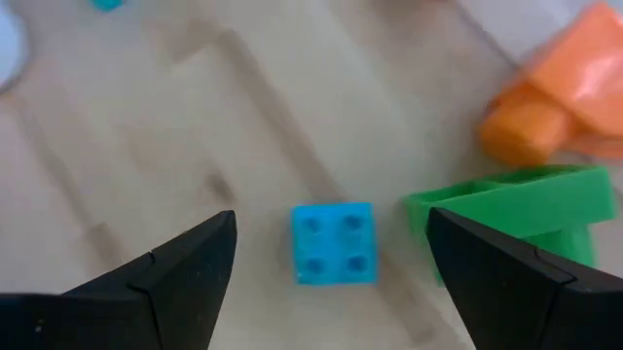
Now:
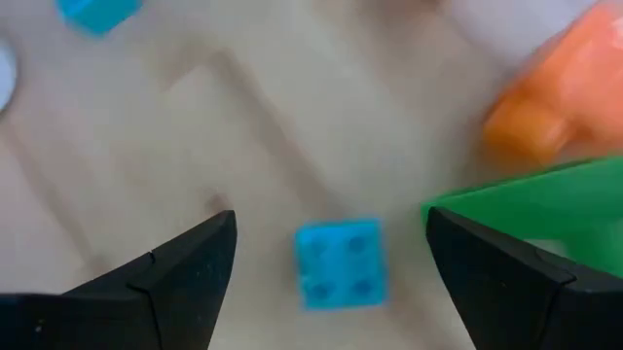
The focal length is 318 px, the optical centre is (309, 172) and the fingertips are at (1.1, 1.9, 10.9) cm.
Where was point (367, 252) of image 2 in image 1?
[360, 231]
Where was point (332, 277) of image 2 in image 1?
[326, 254]
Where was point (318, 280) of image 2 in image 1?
[313, 257]
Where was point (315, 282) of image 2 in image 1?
[311, 259]
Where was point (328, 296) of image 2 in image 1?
[321, 274]
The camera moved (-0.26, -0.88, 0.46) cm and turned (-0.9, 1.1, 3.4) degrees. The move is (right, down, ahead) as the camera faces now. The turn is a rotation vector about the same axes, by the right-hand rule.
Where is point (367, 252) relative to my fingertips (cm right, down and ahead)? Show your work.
Match in image 1: (360, 231)
Lens distortion: small
Without the rotation = (360, 231) rotated by (0.9, -1.1, -3.4) degrees = (357, 223)
Shift in y = 223 − 252 = -29 px
Pixels from centre = 223 − 172 = 51 px
Depth = (focal length × move down − pixels from centre × move ahead) / shift = (318 × (-0.88) − 51 × 0.46) / (-29) = (-279.84 − 23.46) / (-29) = -303.3 / (-29) = 10.5 cm
Right of the camera = (x − centre x) × depth / focal length = (367 − 309) × 10.5 / 318 = 1.9 cm
Down from the camera = (y − centre y) × depth / focal length = (252 − 172) × 10.5 / 318 = 2.6 cm
From the fingertips = (right, down, depth) − fingertips = (1.9, 2.6, 10.5) − (1.1, 1.9, 10.9) = (0.8, 0.7, -0.4) cm
If I closed now, would that point be between the fingertips? yes
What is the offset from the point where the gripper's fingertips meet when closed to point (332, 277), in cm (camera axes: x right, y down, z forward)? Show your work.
Match in image 1: (326, 254)
Lens distortion: small
Without the rotation = (326, 254) rotated by (0.9, -1.1, -3.4) degrees = (324, 248)
Shift in y = 248 − 277 = -29 px
Pixels from centre = 248 − 172 = 76 px
Depth = (focal length × move down − pixels from centre × move ahead) / shift = (318 × (-0.88) − 76 × 0.46) / (-29) = (-279.84 − 34.96) / (-29) = -314.8 / (-29) = 10.9 cm
Right of the camera = (x − centre x) × depth / focal length = (332 − 309) × 10.9 / 318 = 0.8 cm
Down from the camera = (y − centre y) × depth / focal length = (277 − 172) × 10.9 / 318 = 3.6 cm
From the fingertips = (right, down, depth) − fingertips = (0.8, 3.6, 10.9) − (1.1, 1.9, 10.9) = (-0.3, 1.7, 0.0) cm
If I closed now, would that point be between the fingertips? maybe
